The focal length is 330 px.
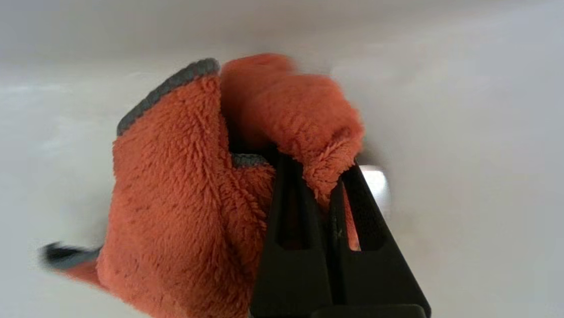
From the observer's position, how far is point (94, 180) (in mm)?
183

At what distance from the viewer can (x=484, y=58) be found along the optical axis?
167mm

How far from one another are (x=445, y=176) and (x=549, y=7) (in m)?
0.099

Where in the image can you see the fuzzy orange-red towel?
(180, 207)

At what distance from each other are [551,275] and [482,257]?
3.5 centimetres

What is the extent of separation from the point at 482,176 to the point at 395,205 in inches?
1.85

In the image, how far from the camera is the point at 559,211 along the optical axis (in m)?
0.162

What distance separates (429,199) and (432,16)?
0.314ft

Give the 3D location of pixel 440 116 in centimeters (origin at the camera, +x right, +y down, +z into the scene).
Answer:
(8.4, -2.2, 17.0)

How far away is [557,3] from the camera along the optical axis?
161 mm

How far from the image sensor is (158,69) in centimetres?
18.0

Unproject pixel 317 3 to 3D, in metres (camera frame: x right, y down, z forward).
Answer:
(0.019, -0.082, 0.173)

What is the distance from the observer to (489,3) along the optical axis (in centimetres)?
16.5

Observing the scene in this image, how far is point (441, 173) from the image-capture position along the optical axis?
170 mm

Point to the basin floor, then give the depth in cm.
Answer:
(488,146), 16.7 cm

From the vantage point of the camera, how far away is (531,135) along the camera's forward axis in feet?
0.539
